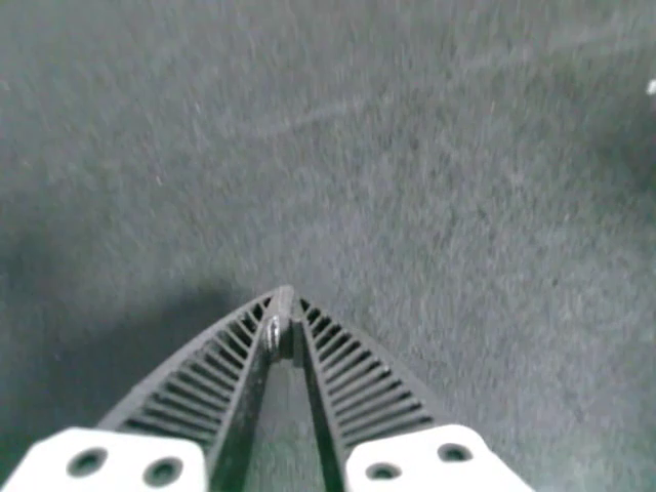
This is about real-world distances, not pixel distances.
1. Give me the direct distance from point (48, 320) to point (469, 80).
17.9cm
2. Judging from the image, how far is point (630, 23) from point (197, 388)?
21.2cm
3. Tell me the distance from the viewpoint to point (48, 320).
16.4cm
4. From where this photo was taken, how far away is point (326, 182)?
17.4cm
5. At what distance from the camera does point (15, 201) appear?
17.8cm
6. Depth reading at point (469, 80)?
18.3cm
